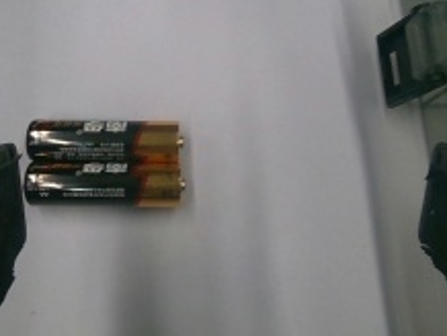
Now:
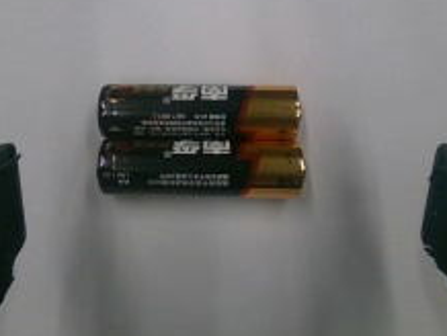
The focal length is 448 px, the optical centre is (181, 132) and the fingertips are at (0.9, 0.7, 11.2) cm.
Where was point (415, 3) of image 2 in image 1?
[276, 58]
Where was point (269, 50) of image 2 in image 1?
[166, 92]
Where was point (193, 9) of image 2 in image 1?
[107, 60]
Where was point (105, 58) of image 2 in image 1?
[37, 97]
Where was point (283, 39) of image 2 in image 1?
[175, 85]
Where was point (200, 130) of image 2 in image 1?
[105, 155]
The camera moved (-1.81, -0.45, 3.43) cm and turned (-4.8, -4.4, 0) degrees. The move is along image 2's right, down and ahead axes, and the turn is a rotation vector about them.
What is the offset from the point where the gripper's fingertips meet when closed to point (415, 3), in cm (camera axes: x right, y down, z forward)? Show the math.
In image 1: (276, 58)
Lens distortion: small
Corrected for the turn = (276, 58) rotated by (4.8, 4.4, 0) degrees = (315, 17)
Shift in x = 315 - 415 = -100 px
Pixels from centre = 315 - 181 = 134 px
Depth = (focal length × move right - pixels from centre × move ahead) / shift = (448 × (-1.81) - 134 × 3.43) / (-100) = (-810.88 - 459.62) / (-100) = -1270.5 / (-100) = 12.7 cm
Right of the camera = (x - centre x) × depth / focal length = (415 - 181) × 12.7 / 448 = 6.6 cm
Down from the camera = (y - centre y) × depth / focal length = (3 - 132) × 12.7 / 448 = -3.7 cm
From the fingertips = (right, down, depth) - fingertips = (6.6, -3.7, 12.7) - (0.9, 0.7, 11.2) = (5.7, -4.4, 1.5) cm
Between the fingers? no
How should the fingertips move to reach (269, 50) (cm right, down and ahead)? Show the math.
In image 1: (166, 92)
Lens distortion: small
Corrected for the turn = (166, 92) rotated by (4.8, 4.4, 0) degrees = (200, 54)
Shift in x = 200 - 269 = -69 px
Pixels from centre = 200 - 181 = 19 px
Depth = (focal length × move right - pixels from centre × move ahead) / shift = (448 × (-1.81) - 19 × 3.43) / (-69) = (-810.88 - 65.17) / (-69) = -876.05 / (-69) = 12.7 cm
Right of the camera = (x - centre x) × depth / focal length = (269 - 181) × 12.7 / 448 = 2.5 cm
Down from the camera = (y - centre y) × depth / focal length = (50 - 132) × 12.7 / 448 = -2.3 cm
From the fingertips = (right, down, depth) - fingertips = (2.5, -2.3, 12.7) - (0.9, 0.7, 11.2) = (1.6, -3.0, 1.5) cm
Between the fingers? no
